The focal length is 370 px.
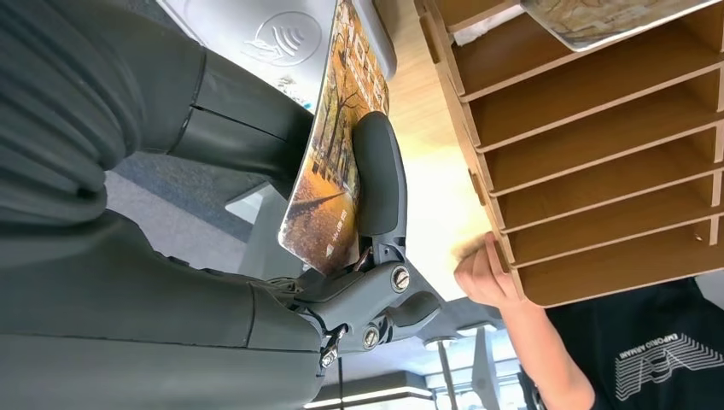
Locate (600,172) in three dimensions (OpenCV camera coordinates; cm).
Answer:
(12.7, -2.0, 19.4)

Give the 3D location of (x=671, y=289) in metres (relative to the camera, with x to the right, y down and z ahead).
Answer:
(0.602, 0.156, 0.705)

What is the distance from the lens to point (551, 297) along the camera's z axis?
21.5 cm

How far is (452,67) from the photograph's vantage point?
15.3 cm

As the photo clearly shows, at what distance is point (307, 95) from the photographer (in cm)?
20.9

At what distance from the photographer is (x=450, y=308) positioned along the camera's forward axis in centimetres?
321.1

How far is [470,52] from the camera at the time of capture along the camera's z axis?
175mm

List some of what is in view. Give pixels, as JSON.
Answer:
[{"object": "white card reader", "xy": [283, 38]}, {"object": "ID card", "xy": [329, 171]}]

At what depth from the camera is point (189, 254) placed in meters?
2.134

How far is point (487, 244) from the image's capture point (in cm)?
42.8

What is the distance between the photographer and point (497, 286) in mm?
427
